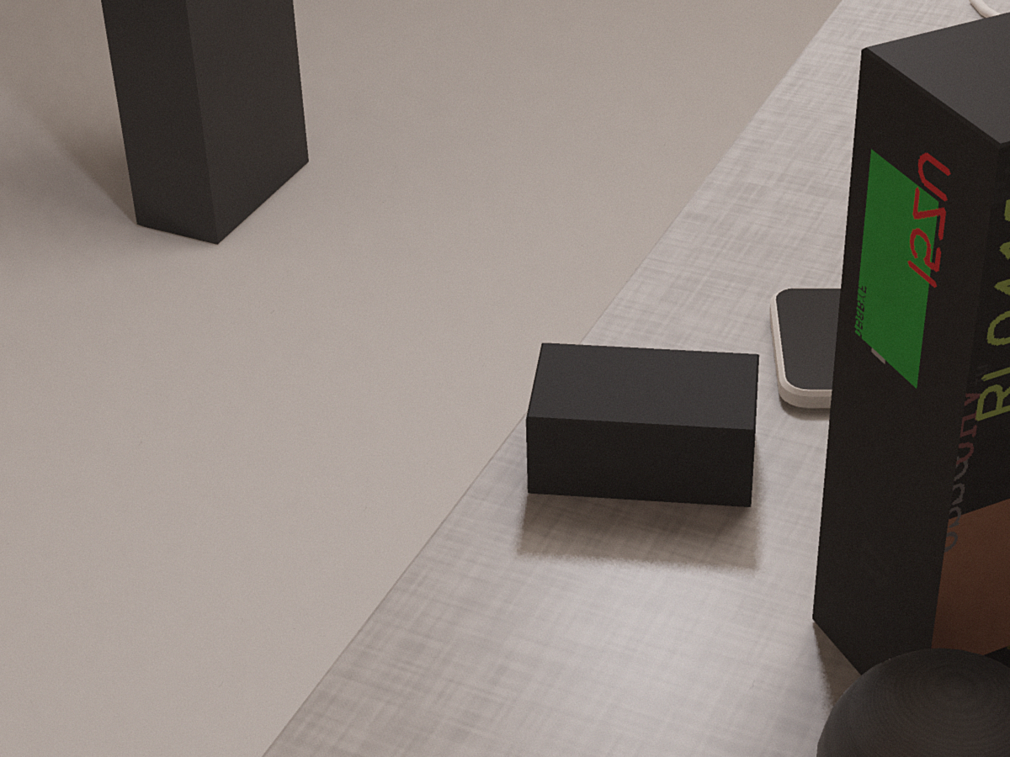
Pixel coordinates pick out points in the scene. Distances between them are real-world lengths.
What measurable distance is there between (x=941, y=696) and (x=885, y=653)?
8.1 cm

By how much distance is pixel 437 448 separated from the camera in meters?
1.90

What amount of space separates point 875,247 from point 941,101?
0.06 m

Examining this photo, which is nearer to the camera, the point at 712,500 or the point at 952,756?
the point at 952,756

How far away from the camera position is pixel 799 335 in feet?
2.37

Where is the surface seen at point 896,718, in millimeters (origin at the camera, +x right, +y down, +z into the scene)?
(98, 85, 489)

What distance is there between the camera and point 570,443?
2.127ft

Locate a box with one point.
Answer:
(643,424)

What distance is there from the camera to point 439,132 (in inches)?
95.17

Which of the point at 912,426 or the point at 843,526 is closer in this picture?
the point at 912,426

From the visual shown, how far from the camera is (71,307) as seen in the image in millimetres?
2120

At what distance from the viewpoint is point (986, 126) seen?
0.46 metres

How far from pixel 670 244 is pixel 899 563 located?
0.27 m

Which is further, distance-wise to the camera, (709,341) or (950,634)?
(709,341)

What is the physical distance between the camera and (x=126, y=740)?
1594 mm

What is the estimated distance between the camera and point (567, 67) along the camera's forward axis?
2550 mm

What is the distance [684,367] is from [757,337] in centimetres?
7.9

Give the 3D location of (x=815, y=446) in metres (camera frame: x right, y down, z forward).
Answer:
(0.108, 0.024, 0.681)
